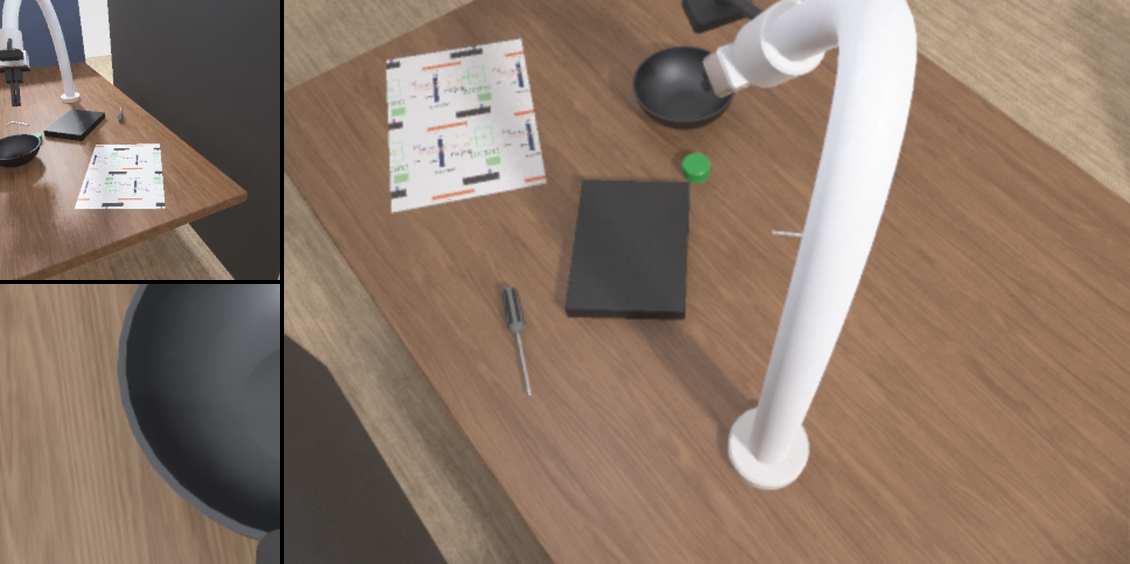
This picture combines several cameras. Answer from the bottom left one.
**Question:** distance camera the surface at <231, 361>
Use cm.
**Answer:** 29.7 centimeters

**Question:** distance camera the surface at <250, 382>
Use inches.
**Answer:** 11.5 inches

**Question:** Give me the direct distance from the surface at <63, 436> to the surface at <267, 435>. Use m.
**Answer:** 0.089 meters

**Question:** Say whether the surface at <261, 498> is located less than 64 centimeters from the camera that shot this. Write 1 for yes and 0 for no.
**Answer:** 1

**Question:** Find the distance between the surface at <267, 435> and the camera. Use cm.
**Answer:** 28.2 centimeters

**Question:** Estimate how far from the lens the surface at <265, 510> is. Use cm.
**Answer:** 25.6 centimeters

